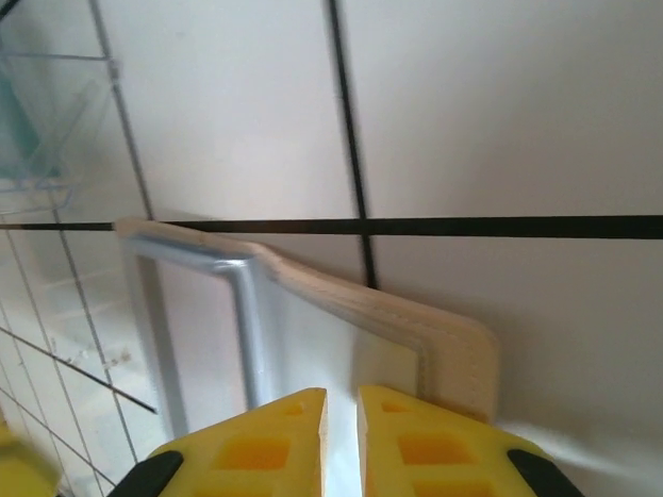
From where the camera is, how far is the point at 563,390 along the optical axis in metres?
0.083

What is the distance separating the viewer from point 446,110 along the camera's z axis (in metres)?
0.081

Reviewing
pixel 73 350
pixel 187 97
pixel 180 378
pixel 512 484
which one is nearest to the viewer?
pixel 512 484

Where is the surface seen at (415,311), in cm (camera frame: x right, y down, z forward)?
(1.9, 1.4, 9.6)

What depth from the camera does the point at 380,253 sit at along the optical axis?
0.101m

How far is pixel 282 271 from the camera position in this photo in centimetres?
12.0

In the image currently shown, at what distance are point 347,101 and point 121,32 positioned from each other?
95 mm

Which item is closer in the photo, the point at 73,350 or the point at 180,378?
the point at 180,378

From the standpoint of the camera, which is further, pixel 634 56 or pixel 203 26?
pixel 203 26

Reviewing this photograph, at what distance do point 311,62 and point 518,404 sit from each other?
8.9cm

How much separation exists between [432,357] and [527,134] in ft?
0.167

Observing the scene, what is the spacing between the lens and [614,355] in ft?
0.246

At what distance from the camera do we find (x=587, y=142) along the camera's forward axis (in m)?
0.068

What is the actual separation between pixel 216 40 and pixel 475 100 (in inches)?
2.92

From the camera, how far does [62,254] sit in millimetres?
238

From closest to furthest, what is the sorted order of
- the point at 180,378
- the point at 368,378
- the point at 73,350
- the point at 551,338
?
the point at 551,338 → the point at 368,378 → the point at 180,378 → the point at 73,350

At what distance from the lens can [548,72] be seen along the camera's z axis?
0.069 m

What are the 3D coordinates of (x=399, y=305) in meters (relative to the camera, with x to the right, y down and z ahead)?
(0.016, 0.013, 0.098)

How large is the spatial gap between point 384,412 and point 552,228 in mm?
45

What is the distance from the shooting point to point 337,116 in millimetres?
97

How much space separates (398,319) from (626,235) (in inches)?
1.91

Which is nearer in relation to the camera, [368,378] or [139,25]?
[368,378]

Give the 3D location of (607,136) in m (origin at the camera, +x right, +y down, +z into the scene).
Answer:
(0.044, -0.018, 0.067)
